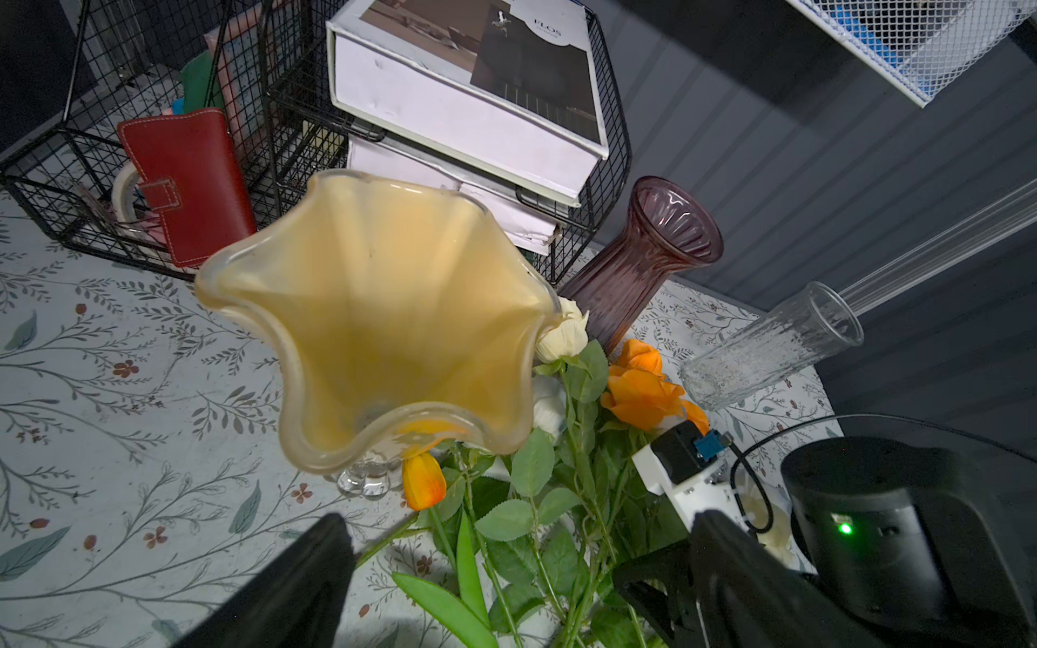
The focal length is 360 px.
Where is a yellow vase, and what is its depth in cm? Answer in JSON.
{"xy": [386, 303], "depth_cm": 23.0}
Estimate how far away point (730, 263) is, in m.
0.671
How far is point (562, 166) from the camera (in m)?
0.248
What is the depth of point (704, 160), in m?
0.529
